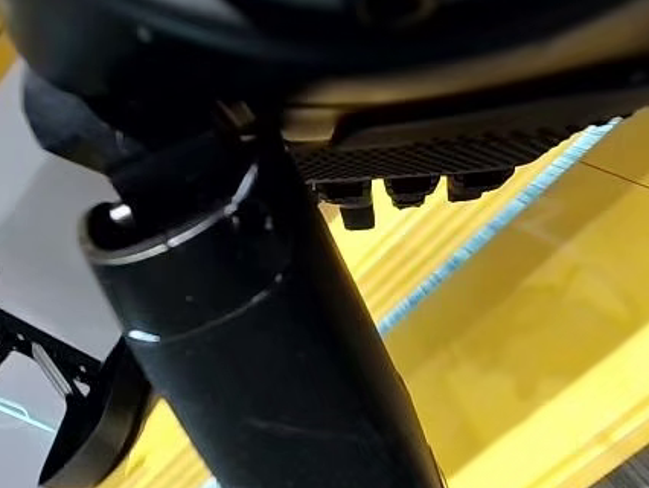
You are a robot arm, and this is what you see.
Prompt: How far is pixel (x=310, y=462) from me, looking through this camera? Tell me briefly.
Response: Looking through the camera, pixel (x=310, y=462) is about 7.4 cm away.

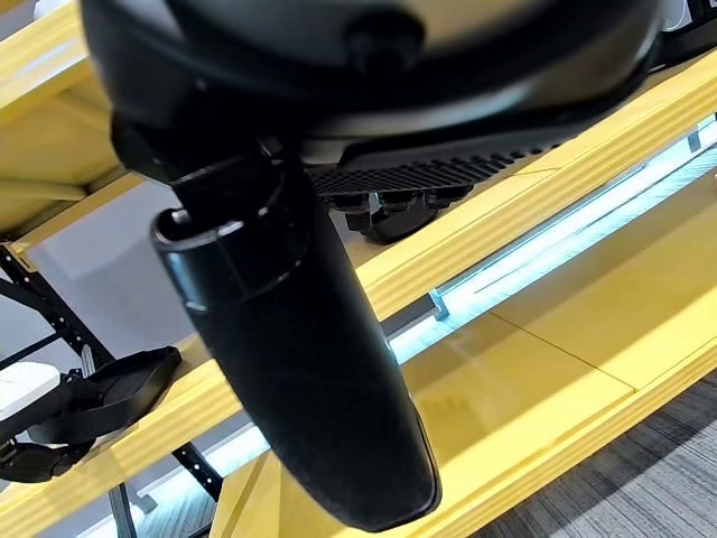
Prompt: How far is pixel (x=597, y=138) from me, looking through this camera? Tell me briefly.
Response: Looking through the camera, pixel (x=597, y=138) is about 42.0 cm away.

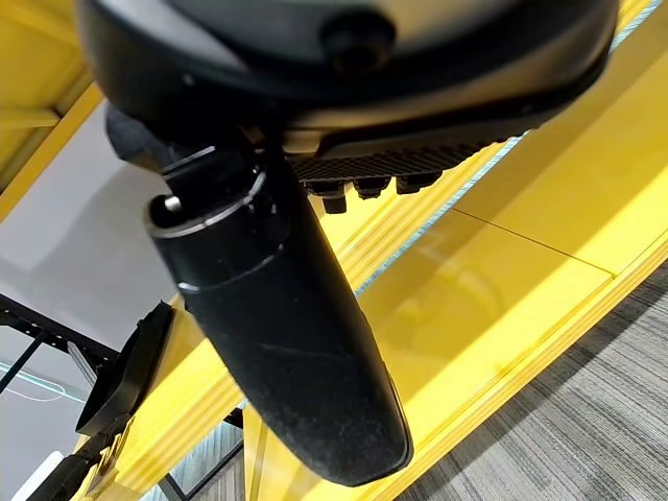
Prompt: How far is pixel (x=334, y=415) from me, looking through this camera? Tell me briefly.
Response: Looking through the camera, pixel (x=334, y=415) is about 9.5 cm away.

